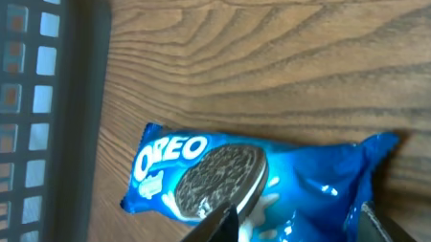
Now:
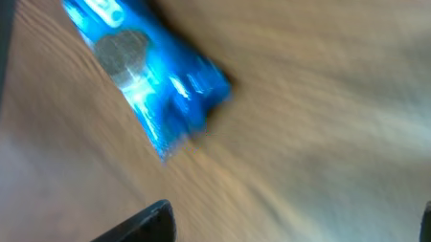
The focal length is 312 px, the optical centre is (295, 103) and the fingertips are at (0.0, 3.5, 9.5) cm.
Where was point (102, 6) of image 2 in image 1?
[178, 148]
